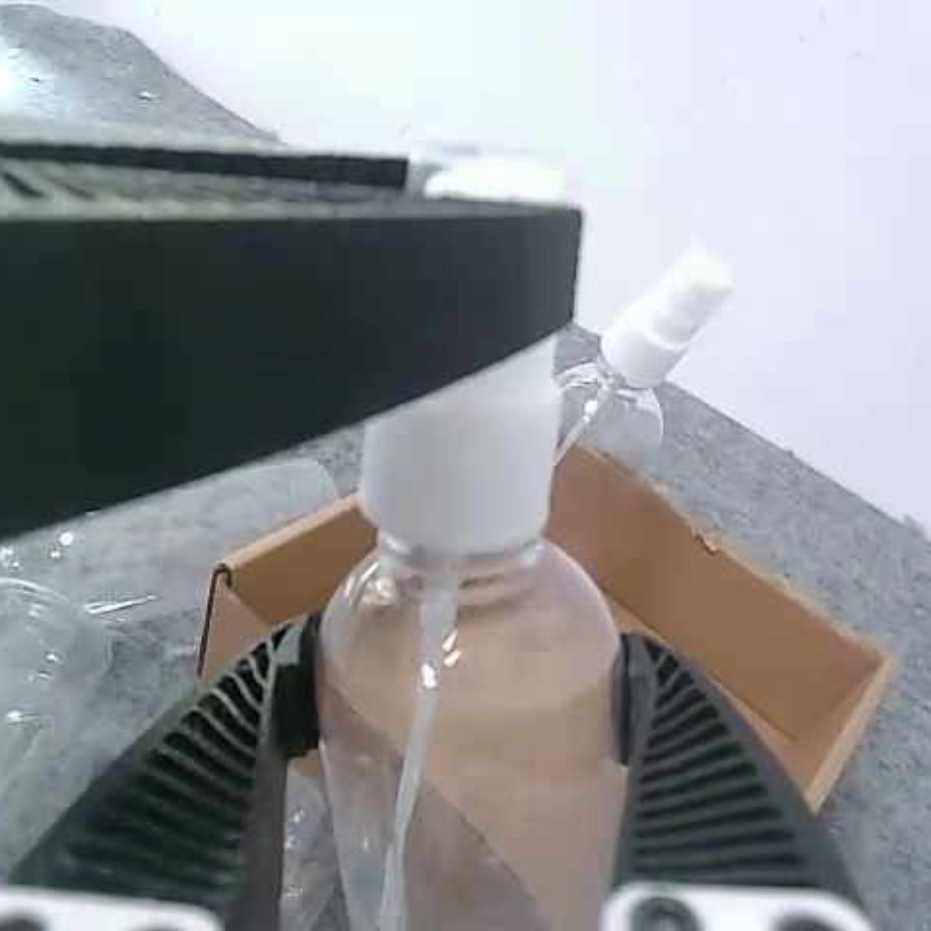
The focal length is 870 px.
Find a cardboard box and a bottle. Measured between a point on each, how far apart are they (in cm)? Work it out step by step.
Cardboard box: at (805, 679), depth ≈ 30.7 cm
Bottle: at (474, 780), depth ≈ 11.3 cm
Offset in the image plane ≈ 12.4 cm
Depth offset = 30.7 − 11.3 = 19.4 cm
Total distance = √(offset in the image plane² + depth offset²) = √(12.4² + 19.4²) = 23.0 cm
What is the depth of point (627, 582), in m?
0.339
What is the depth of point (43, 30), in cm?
63.3
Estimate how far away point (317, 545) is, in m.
0.266
